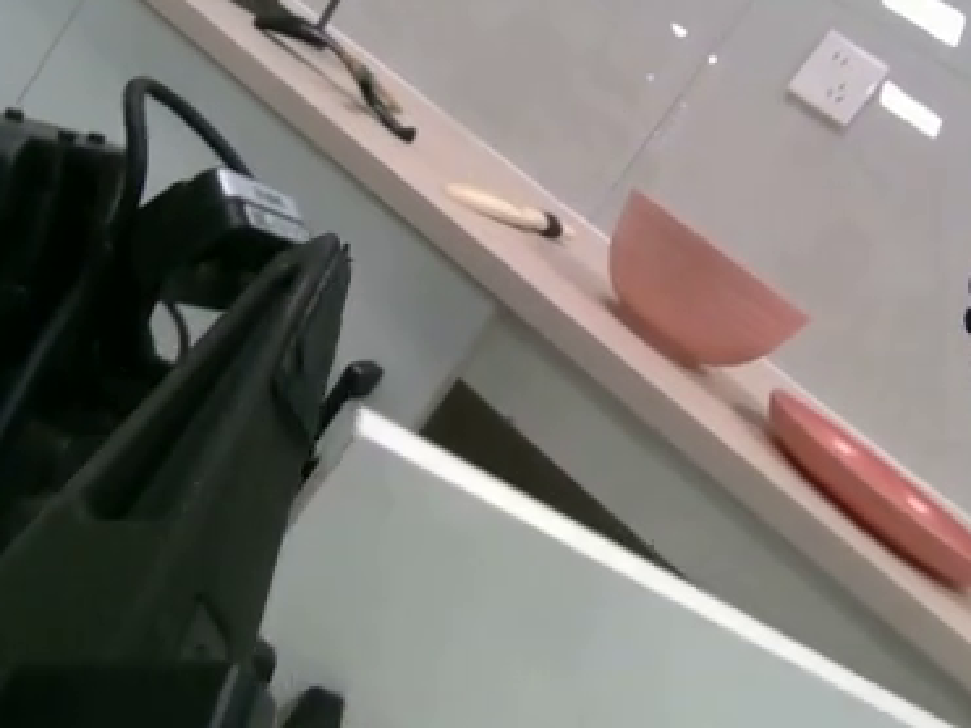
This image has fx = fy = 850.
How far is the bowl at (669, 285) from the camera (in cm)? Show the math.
Physical size ≈ 12.1 cm
Endpoints: (612, 242), (763, 355)
Apparent size = √((763 − 612)² + (355 − 242)²) = 189 px
Distance from the camera = focal length × physical size / apparent size = 850 × 12.1 / 189 = 54.4 cm
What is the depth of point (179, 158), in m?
0.547
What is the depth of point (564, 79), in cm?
108.9
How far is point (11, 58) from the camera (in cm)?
62.1
